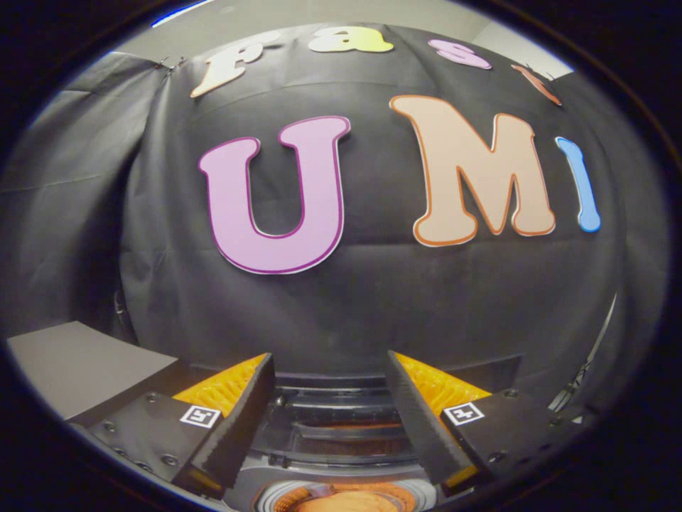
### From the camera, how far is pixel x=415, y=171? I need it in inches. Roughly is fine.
~13 in

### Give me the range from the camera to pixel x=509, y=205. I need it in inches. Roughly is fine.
~12 in

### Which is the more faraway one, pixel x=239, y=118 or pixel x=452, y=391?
Pixel x=239, y=118

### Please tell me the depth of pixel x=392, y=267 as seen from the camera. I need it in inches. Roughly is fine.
~14 in

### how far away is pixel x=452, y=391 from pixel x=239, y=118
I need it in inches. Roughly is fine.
~21 in

